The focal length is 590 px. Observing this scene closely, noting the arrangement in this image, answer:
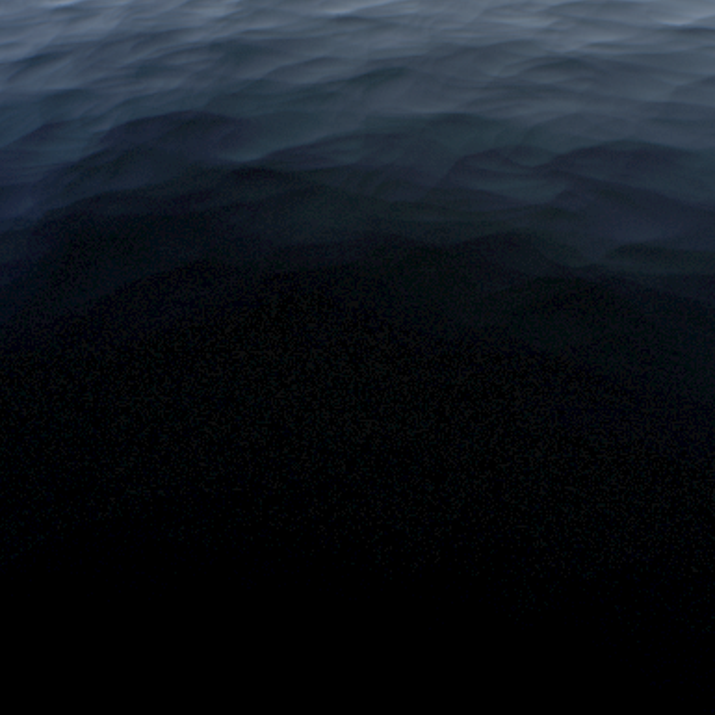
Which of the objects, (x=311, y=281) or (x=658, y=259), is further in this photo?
(x=658, y=259)

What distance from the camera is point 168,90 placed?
106 ft

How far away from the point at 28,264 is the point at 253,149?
11378 millimetres

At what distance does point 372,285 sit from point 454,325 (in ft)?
10.5

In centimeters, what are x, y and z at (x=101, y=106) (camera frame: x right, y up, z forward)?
(-1326, 1270, 3087)

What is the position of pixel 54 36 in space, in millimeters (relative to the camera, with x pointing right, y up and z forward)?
(-19480, 20290, 38652)

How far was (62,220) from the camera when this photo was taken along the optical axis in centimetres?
2299

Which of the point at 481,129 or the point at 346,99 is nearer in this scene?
the point at 481,129

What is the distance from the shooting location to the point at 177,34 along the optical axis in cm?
3871

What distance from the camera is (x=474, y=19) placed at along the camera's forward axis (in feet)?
132

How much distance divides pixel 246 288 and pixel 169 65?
849 inches

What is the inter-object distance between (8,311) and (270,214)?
1019 centimetres

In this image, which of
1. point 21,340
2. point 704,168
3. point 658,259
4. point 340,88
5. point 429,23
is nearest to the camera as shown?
point 21,340

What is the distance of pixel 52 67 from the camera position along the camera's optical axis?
34.8m

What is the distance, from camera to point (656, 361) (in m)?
18.2

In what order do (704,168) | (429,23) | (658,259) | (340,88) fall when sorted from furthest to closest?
(429,23) → (340,88) → (704,168) → (658,259)

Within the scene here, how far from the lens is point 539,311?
64.8ft

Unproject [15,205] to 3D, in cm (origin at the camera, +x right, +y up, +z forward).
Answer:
(-1404, 618, 2379)

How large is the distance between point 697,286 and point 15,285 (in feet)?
74.7

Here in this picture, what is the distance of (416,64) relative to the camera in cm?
3493

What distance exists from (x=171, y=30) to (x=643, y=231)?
31.6 meters

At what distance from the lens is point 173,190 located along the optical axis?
2488 centimetres

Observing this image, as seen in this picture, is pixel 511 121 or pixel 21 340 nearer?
pixel 21 340
